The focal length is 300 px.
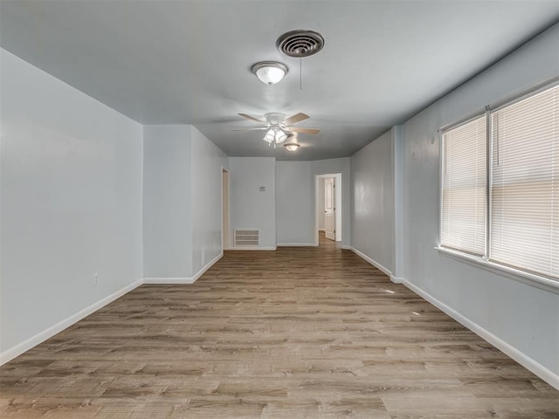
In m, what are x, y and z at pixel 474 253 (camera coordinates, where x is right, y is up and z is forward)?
(1.89, -0.43, 2.89)

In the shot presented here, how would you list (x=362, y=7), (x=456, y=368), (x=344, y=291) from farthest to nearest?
(x=344, y=291) → (x=456, y=368) → (x=362, y=7)

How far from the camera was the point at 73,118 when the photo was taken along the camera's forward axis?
10.2ft

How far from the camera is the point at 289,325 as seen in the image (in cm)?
304

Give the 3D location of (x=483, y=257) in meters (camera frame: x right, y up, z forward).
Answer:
(1.86, -0.44, 2.71)

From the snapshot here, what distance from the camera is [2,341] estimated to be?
7.54 ft

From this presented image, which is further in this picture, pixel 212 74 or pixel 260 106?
pixel 260 106

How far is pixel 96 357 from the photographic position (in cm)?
241

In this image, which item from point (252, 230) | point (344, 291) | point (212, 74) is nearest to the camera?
point (212, 74)

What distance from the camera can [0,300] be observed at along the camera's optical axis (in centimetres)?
228

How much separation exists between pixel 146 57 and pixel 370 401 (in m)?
3.02

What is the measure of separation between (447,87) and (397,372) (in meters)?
2.74

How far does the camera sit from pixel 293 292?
415 cm

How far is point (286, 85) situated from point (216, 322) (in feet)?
8.35

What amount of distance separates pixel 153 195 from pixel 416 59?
388 centimetres

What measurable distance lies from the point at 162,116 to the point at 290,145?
252cm

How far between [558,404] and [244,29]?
312 centimetres

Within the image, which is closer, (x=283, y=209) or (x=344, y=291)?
(x=344, y=291)

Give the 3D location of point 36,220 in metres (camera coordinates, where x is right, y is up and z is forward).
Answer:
(-2.13, -0.10, 2.61)

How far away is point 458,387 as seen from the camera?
6.59 ft

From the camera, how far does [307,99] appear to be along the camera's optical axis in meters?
3.42

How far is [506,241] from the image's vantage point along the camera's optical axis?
2.45 meters

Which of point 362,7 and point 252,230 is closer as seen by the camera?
point 362,7
